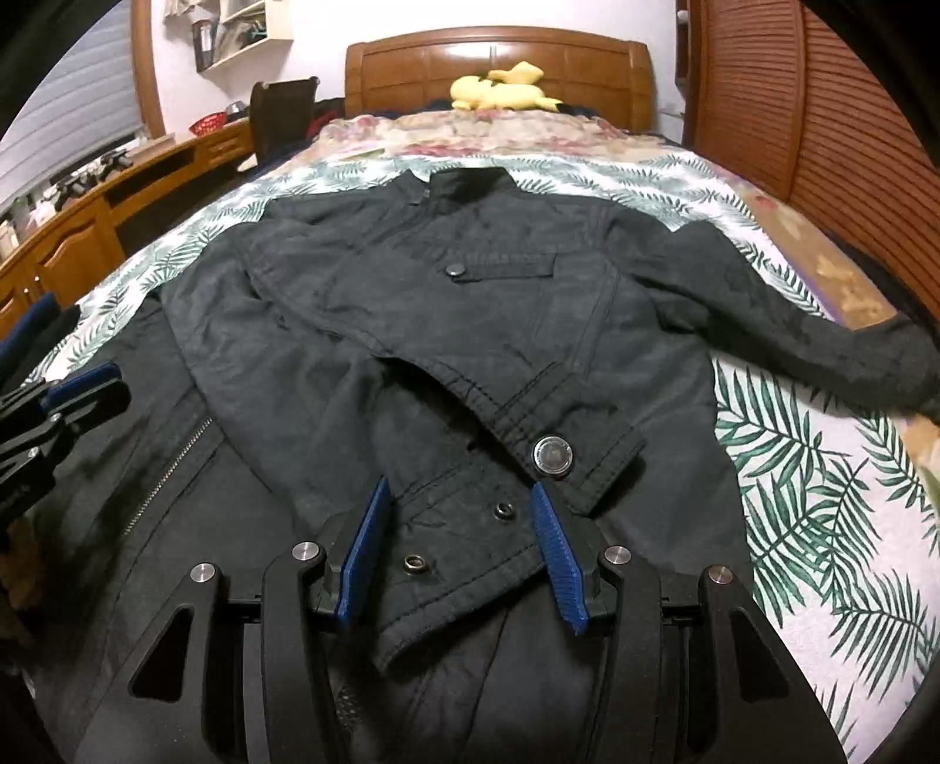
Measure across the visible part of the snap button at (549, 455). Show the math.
True span ≈ 1.6 cm
Endpoints: (533, 449), (573, 464)
Span in pixels = √((573 − 533)² + (464 − 449)²) = 43 px
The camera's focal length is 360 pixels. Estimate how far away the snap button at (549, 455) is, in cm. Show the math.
Depth = focal length × true span ÷ span in pixels = 360 × 1.6 ÷ 43 = 13.4 cm
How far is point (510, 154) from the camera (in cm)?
67.7
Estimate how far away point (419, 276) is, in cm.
20.8
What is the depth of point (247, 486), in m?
0.14
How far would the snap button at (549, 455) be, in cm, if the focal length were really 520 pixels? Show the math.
Depth = focal length × true span ÷ span in pixels = 520 × 1.6 ÷ 43 = 19.3 cm
